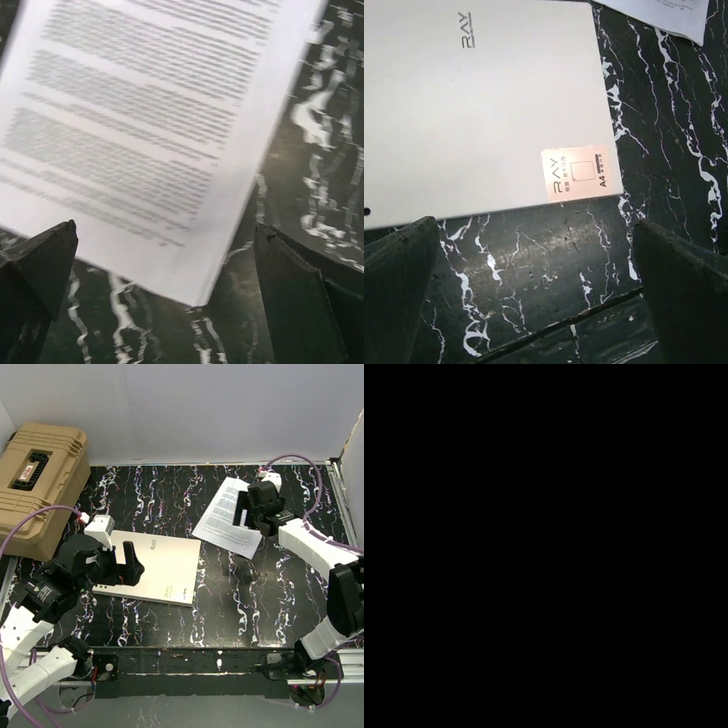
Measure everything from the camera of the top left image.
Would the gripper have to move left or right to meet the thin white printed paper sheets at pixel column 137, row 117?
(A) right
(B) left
(B)
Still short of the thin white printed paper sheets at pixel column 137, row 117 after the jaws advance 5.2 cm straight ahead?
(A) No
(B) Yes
(B)
